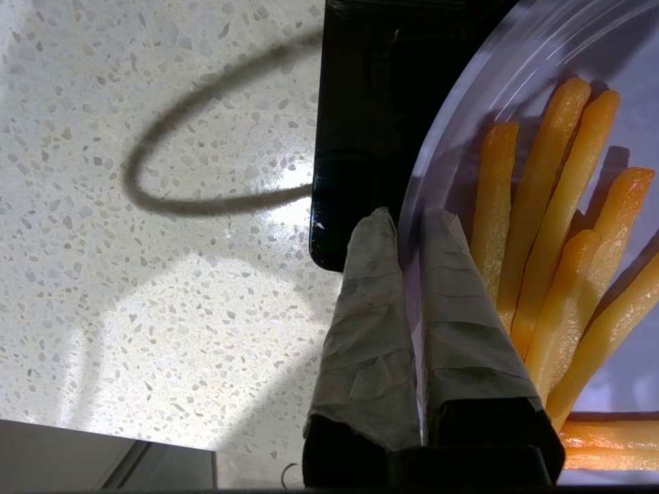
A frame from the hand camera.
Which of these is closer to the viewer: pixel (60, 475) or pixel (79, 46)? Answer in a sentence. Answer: In the comparison between pixel (60, 475) and pixel (79, 46), the closer to the camera is pixel (79, 46).
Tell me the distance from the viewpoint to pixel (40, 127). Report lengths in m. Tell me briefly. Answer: From the lens, pixel (40, 127) is about 0.158m away.
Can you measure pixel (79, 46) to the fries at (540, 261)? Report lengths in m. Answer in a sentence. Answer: The distance of pixel (79, 46) from the fries at (540, 261) is about 0.157m.
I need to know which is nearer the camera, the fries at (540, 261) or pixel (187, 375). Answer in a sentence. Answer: Looking at the fries at (540, 261) and pixel (187, 375), the camera sits closer to the fries at (540, 261).
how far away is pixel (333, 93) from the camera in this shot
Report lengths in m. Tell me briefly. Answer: Pixel (333, 93) appears at a camera distance of 0.134m.
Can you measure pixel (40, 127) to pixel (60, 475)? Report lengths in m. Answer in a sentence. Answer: The direct distance between pixel (40, 127) and pixel (60, 475) works out to 0.883m.
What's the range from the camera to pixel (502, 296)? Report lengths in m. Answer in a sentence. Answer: The distance between the camera and pixel (502, 296) comes out to 0.134m.
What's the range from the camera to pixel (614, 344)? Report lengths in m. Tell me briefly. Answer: The scene depth at pixel (614, 344) is 0.133m.
